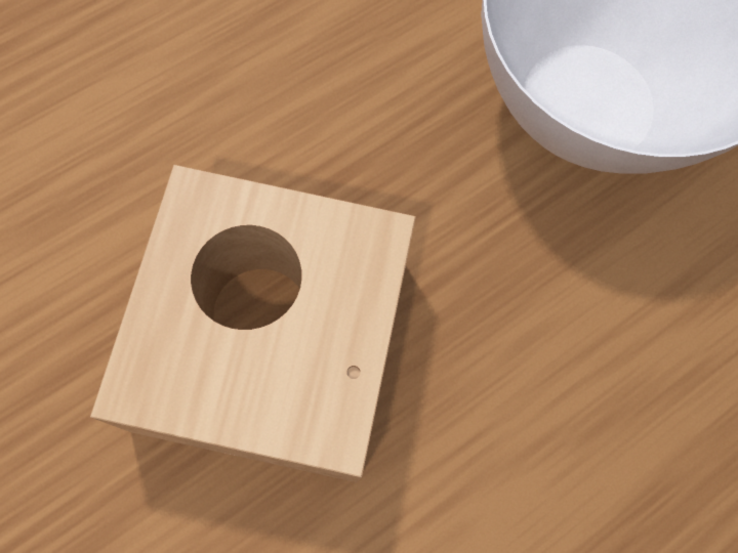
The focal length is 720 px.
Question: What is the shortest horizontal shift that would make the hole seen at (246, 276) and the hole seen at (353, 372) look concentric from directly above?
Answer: 0.066 m

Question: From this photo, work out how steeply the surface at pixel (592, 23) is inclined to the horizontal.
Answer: 53°

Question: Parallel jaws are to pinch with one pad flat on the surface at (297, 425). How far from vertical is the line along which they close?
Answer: 0°

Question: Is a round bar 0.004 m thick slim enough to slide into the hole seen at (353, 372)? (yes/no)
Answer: yes

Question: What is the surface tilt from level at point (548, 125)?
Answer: 82°

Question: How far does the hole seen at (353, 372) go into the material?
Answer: 0.003 m

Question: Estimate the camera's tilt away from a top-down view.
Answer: 18°

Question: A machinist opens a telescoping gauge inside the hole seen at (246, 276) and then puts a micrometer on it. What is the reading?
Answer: 0.051 m

